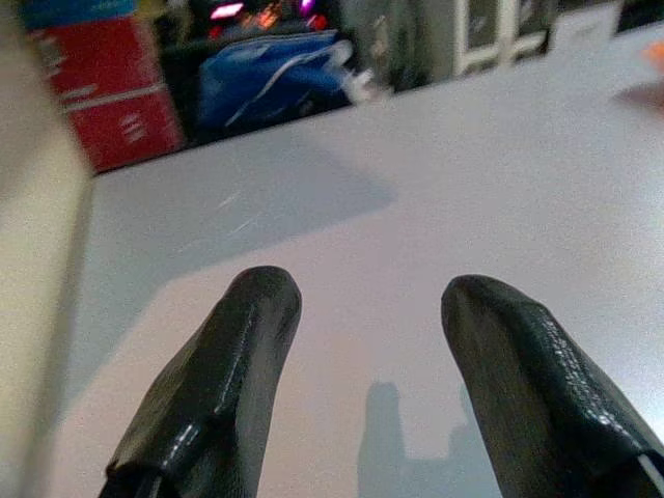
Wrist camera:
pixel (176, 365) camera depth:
67 mm
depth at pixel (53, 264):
355 mm
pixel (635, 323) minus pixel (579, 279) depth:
-38 mm
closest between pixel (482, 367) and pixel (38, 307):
pixel (482, 367)
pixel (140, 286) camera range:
314 mm
